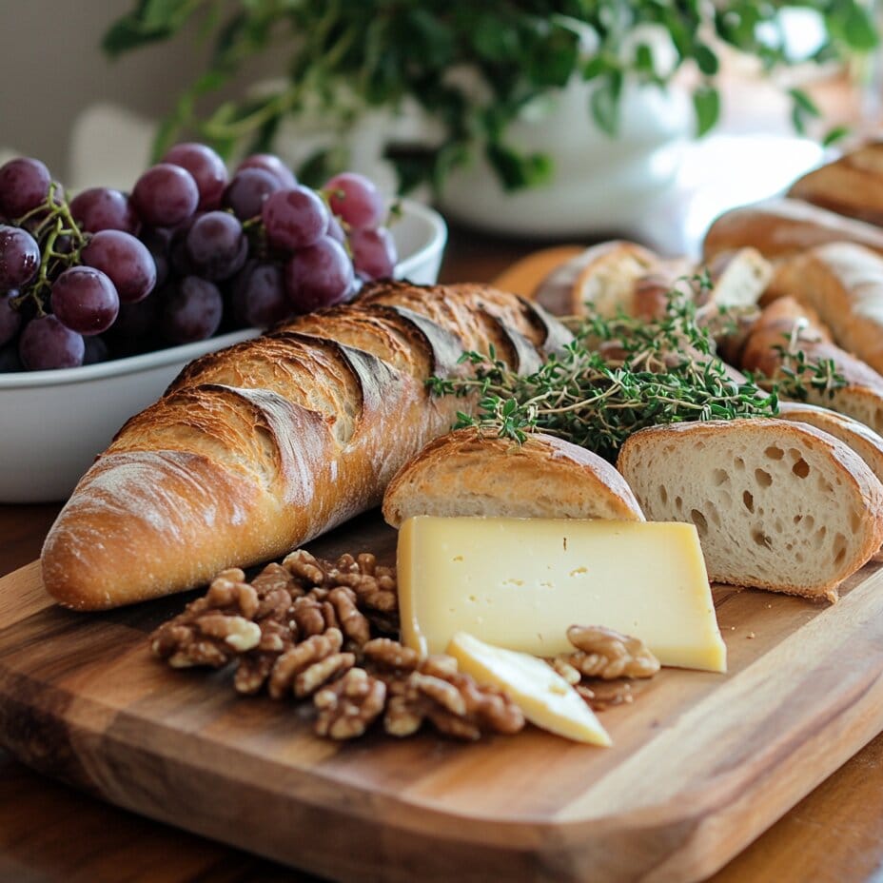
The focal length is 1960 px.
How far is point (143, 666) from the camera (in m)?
0.65
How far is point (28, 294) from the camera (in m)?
0.75
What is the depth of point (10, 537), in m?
0.78
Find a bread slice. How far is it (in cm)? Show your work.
Location: (763, 500)
Edges: (620, 452), (880, 540)
Size in pixels = sqrt((880 - 620)^2 + (540 - 452)^2) = 274 px
True size ≈ 10.1 cm
Distance = focal length * true size / size in pixels = 1960 * 10.1 / 274 = 72.2 cm
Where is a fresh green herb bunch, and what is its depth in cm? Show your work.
Location: (618, 382)
Edges: (431, 392), (833, 363)
Size in pixels = sqrt((833 - 431)^2 + (392 - 363)^2) = 403 px
True size ≈ 15.9 cm
Distance = focal length * true size / size in pixels = 1960 * 15.9 / 403 = 77.3 cm
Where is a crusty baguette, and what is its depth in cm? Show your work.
Location: (273, 441)
Edges: (45, 581), (516, 297)
Size in pixels = sqrt((516 - 45)^2 + (581 - 297)^2) = 550 px
True size ≈ 20.4 cm
Distance = focal length * true size / size in pixels = 1960 * 20.4 / 550 = 72.7 cm
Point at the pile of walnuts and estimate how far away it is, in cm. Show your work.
Location: (362, 652)
Edges: (165, 624), (628, 695)
Size in pixels = sqrt((628 - 165)^2 + (695 - 624)^2) = 468 px
True size ≈ 15.4 cm
Distance = focal length * true size / size in pixels = 1960 * 15.4 / 468 = 64.5 cm
